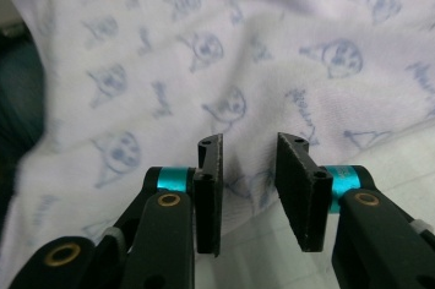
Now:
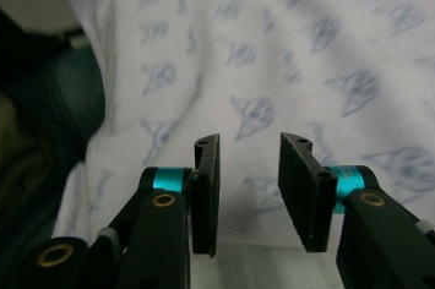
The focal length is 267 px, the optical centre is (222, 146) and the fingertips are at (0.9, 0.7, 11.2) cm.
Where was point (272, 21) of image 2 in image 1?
[239, 11]
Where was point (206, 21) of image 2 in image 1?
[162, 15]
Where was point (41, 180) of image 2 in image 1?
out of view
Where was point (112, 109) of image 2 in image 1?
[53, 125]
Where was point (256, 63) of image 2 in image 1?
[226, 58]
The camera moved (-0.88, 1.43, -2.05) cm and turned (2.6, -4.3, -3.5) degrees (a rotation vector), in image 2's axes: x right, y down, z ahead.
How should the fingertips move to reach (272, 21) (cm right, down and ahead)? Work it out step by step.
Match in image 1: (239, 11)
Lens distortion: small
Without the rotation = (239, 11) rotated by (-2.6, 4.3, 3.5) degrees = (266, 27)
Shift in x = 266 - 272 = -6 px, too small to triangulate
Depth ≈ 19.2 cm
Right of the camera = (x - centre x) · depth / focal length = (272 - 222) · 19.2 / 267 = 3.6 cm
Down from the camera = (y - centre y) · depth / focal length = (21 - 146) · 19.2 / 267 = -9.0 cm
From the fingertips = (right, down, depth) - fingertips = (3.6, -9.0, 19.2) - (0.9, 0.7, 11.2) = (2.7, -9.7, 8.0) cm
Between the fingers? no
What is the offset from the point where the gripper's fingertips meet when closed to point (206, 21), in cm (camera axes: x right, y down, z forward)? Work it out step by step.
Match in image 1: (162, 15)
Lens distortion: small
Without the rotation = (162, 15) rotated by (-2.6, 4.3, 3.5) degrees = (191, 29)
Shift in x = 191 - 206 = -15 px
Pixels from centre = 191 - 222 = -31 px
Depth = (focal length · move right - pixels from centre · move ahead) / shift = (267 · (-0.88) - (-31) · (-2.05)) / (-15) = (-234.96 - 63.55) / (-15) = -298.51 / (-15) = 19.9 cm
Right of the camera = (x - centre x) · depth / focal length = (206 - 222) · 19.9 / 267 = -1.2 cm
Down from the camera = (y - centre y) · depth / focal length = (21 - 146) · 19.9 / 267 = -9.3 cm
From the fingertips = (right, down, depth) - fingertips = (-1.2, -9.3, 19.9) - (0.9, 0.7, 11.2) = (-2.1, -10.0, 8.7) cm
Between the fingers? no
